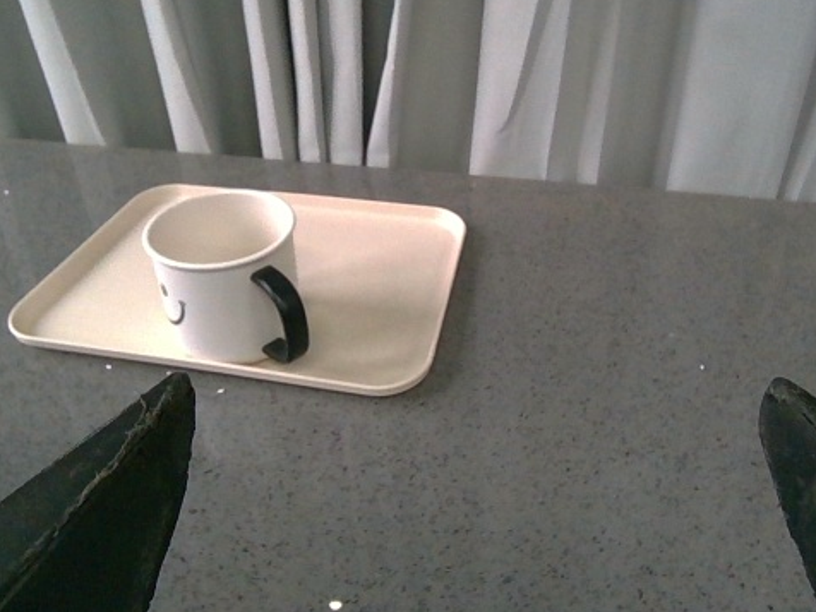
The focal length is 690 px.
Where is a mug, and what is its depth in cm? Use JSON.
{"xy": [213, 312], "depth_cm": 42.0}
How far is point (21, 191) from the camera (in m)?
0.670
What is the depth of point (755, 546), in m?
0.340
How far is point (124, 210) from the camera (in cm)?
60.4
